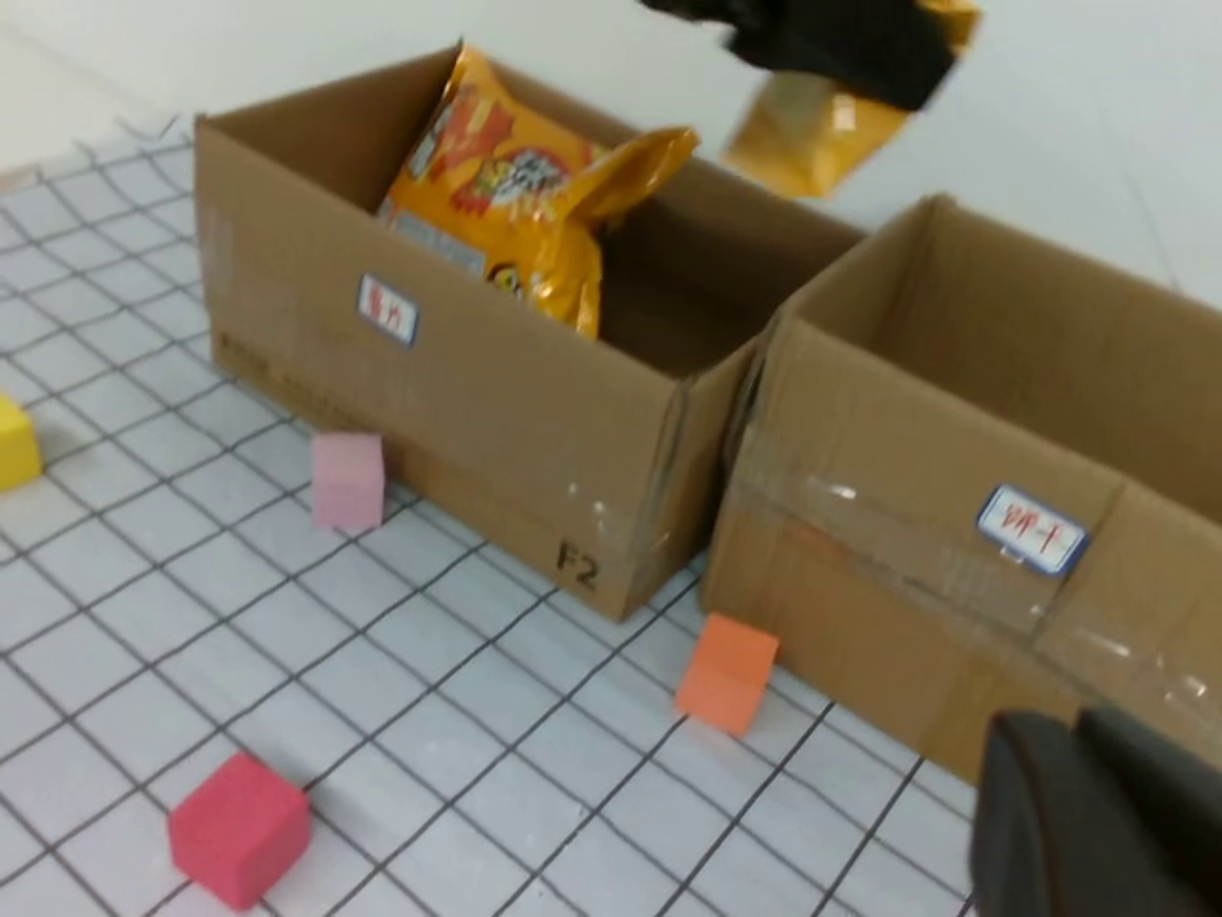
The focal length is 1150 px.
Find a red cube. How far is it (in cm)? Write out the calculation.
Location: (239, 830)
Endpoints: (194, 879), (286, 781)
Size in the image = √((286 - 194)² + (879 - 781)²) = 134 px
True size ≈ 4.8 cm
Depth = focal length × true size / size in the image = 1150 × 4.8 / 134 = 41.2 cm
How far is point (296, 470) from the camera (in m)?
0.618
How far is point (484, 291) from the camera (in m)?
0.501
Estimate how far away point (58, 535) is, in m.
0.558
